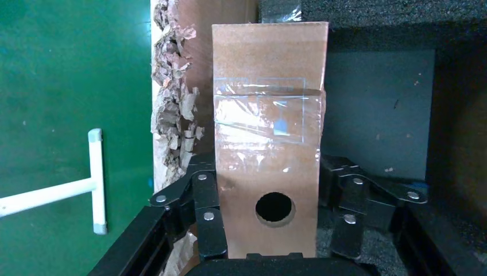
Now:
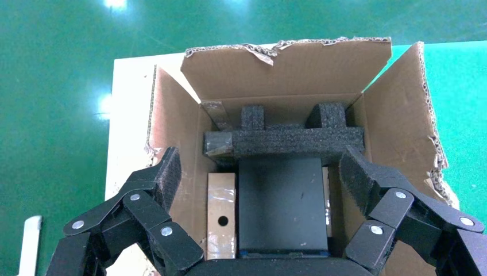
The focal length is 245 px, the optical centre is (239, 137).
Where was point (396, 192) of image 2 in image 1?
on the gripper
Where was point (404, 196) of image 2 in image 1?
on the gripper
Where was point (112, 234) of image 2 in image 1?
on the gripper
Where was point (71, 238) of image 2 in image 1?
on the gripper
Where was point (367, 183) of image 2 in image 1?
on the gripper
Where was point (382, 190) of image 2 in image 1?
on the gripper
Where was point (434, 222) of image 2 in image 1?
on the gripper
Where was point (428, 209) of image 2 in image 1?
on the gripper
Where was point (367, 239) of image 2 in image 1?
on the gripper
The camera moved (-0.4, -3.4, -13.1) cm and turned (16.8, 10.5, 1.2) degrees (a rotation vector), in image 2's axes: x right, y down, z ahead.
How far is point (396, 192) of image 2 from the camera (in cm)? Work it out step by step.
Match in image 1: it moves with the camera, so can't triangulate
Depth by eye ≈ 10.5 cm
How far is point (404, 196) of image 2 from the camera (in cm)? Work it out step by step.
Match in image 1: it moves with the camera, so can't triangulate
Depth by eye ≈ 10.2 cm
